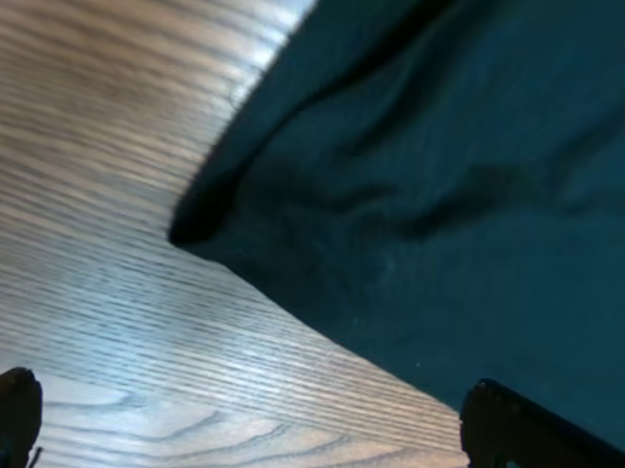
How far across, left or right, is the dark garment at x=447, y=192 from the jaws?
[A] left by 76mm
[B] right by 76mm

[B] right by 76mm

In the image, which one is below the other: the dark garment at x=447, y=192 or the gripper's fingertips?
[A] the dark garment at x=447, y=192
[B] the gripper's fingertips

[B] the gripper's fingertips

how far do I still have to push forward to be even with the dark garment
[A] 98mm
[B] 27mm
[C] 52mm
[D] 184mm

[A] 98mm

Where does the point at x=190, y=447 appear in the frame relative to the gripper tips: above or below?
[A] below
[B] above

[A] below

